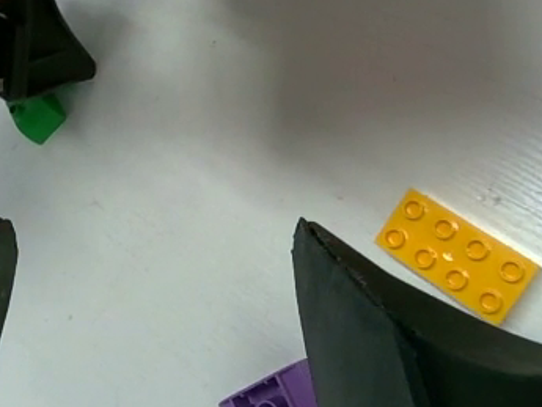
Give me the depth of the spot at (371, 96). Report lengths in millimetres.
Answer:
334 mm
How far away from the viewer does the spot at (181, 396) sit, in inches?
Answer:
14.3 in
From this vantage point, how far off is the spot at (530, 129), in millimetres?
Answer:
300 mm
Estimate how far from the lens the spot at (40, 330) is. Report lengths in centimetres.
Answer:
42.1 cm
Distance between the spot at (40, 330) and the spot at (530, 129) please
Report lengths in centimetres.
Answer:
33.0 cm
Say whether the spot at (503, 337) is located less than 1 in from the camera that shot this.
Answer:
No
